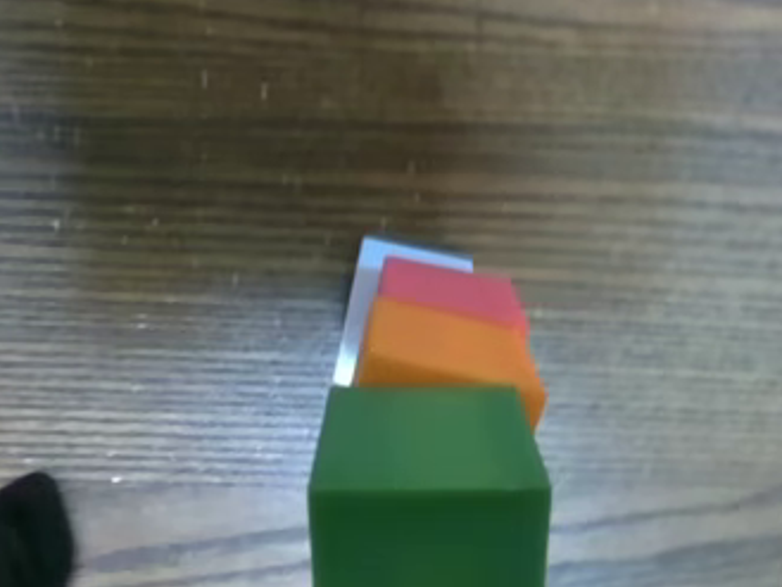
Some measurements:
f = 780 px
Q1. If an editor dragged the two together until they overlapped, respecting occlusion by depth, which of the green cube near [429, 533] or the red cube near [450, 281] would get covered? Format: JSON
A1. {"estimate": "the red cube"}

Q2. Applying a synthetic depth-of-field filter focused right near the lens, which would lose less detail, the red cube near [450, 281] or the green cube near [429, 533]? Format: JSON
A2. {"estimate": "the green cube"}

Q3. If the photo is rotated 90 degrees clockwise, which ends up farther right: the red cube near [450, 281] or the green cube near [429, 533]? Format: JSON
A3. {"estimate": "the red cube"}

